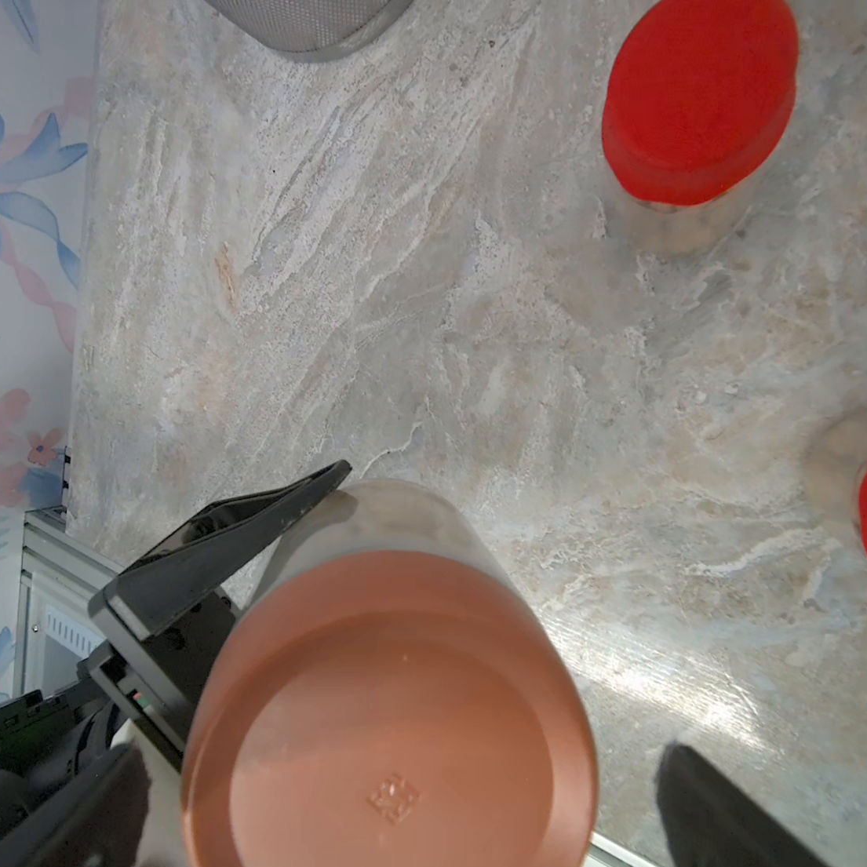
**Pushing a blind up over this picture from the bottom, which disappears first: the jar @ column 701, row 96 or the brown lid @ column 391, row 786?**
The brown lid

**Once the picture is given a quarter turn to the left, is the jar positioned lower or higher than the brown lid?**
Higher

**If this photo were printed on thin paper and viewed from the back against a light, which side would the jar be on, left or right?**
Left

**Would the brown lid need a longer hook than the jar to pull it in to the camera?**
No

